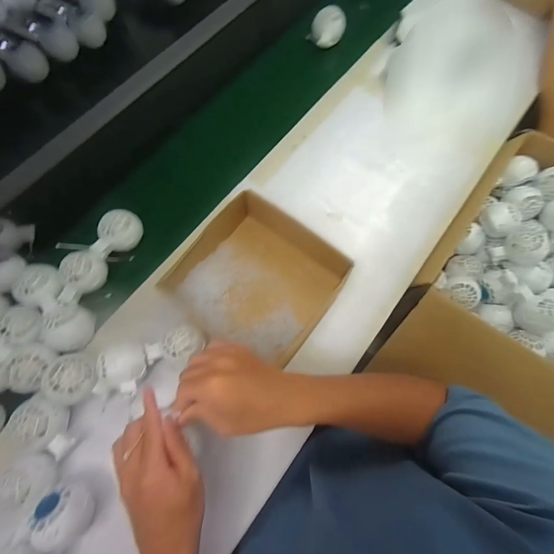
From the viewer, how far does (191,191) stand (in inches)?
28.02

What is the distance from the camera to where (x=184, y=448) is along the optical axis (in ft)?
1.00

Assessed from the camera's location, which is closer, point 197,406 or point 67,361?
point 197,406

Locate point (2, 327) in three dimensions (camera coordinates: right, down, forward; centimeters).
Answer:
(-36.8, 6.7, 40.3)

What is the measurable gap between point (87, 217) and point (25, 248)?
0.380 feet

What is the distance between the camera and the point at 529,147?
55.3 centimetres

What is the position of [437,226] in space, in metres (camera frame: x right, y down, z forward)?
(0.282, -0.089, 0.526)

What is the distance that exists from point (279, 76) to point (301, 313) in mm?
599

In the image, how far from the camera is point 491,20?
662 mm

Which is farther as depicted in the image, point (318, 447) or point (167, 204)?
point (167, 204)

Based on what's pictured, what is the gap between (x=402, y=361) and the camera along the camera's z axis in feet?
1.51

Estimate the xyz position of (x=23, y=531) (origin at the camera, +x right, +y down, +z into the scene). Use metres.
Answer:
(-0.290, 0.291, 0.343)

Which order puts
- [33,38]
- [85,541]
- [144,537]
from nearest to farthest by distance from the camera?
1. [144,537]
2. [85,541]
3. [33,38]

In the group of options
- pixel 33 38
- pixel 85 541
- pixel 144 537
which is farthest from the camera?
pixel 33 38

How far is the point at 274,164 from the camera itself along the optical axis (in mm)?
553

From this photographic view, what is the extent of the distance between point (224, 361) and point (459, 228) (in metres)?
0.43

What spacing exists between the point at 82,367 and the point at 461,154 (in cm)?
71.7

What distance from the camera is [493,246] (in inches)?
22.32

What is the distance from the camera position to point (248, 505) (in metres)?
0.39

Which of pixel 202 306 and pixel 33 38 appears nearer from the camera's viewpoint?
pixel 202 306

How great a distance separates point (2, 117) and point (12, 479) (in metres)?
0.66

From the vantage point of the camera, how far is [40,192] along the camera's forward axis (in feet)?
1.69

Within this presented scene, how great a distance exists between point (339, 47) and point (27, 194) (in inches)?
29.53
